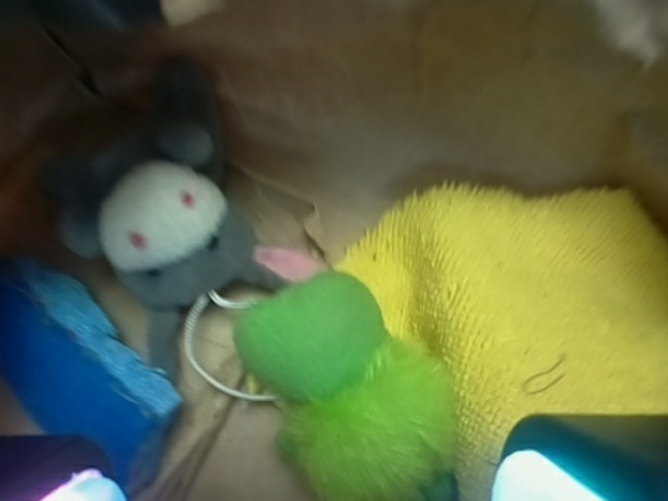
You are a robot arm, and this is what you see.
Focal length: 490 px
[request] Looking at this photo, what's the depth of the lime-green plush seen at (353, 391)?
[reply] ~11.2 cm
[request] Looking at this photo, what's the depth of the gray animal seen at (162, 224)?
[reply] ~11.3 cm
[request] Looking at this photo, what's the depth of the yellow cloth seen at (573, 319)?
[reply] ~12.5 cm
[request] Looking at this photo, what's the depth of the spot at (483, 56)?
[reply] ~12.2 cm
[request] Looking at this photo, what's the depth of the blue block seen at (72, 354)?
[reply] ~11.8 cm
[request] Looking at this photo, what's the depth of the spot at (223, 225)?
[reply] ~12.5 cm
